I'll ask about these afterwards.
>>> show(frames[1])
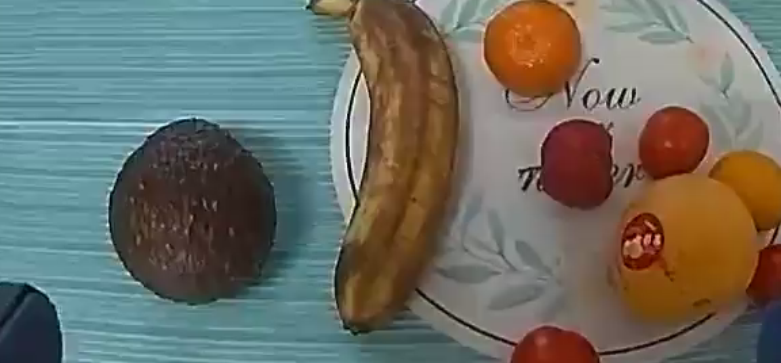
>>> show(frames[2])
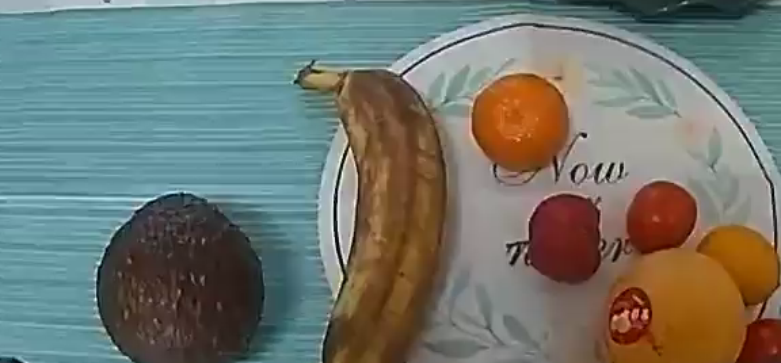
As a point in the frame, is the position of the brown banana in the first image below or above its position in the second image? above
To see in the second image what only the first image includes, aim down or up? down
